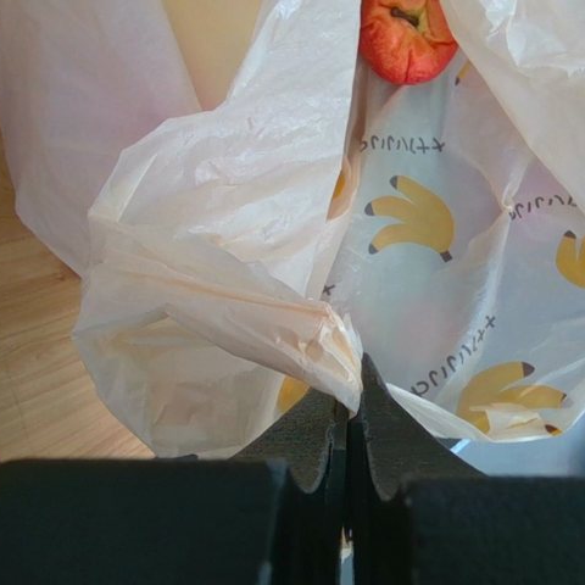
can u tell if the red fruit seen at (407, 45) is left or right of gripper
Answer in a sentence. I'm going with right.
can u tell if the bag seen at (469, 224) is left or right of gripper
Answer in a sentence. I'm going with right.
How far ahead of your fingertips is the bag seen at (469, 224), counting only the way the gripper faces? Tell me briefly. Close to 131 mm.
